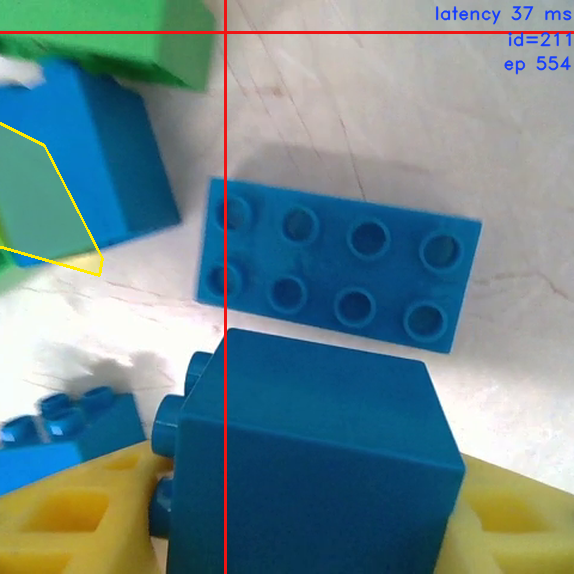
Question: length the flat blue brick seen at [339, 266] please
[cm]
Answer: 6.3 centimetres.

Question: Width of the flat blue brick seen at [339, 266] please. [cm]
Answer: 3.1 centimetres.

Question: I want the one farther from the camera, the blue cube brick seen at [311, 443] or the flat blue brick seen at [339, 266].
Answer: The flat blue brick.

